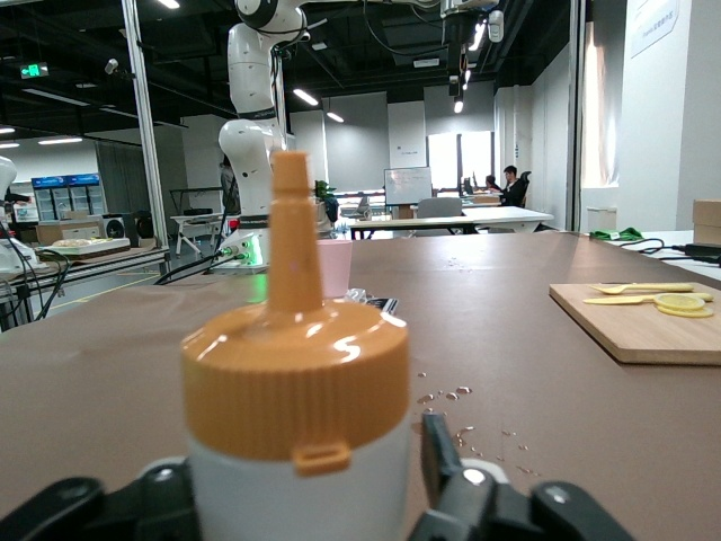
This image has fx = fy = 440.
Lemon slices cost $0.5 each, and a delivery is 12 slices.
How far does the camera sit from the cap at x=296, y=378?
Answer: 2.9 in
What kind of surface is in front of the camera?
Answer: It is a large, flat brown tabletop with some drops of liquid on it.
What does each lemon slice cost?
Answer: Each lemon slice costs $0.5.
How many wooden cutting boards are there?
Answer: Just one
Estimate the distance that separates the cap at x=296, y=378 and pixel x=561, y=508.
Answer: 2.8 in
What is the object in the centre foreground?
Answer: A squeeze bottle with an orange top
